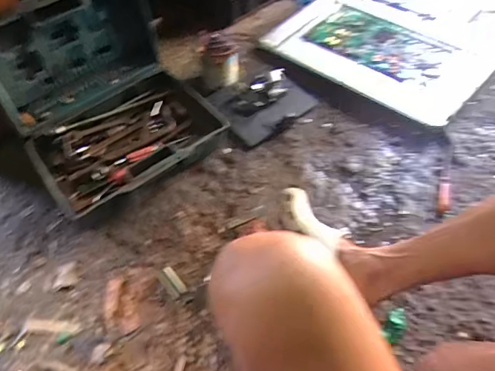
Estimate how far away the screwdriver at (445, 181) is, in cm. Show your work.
Edges: (447, 135), (442, 216)
True span parallel to the image plane ≈ 17.9 cm
Span in pixels = √((447 − 442)² + (216 − 135)²) = 81 px
Focal length ≈ 420 px
Depth = focal length × true span ÷ span in pixels = 420 × 17.9 ÷ 81 = 92.8 cm
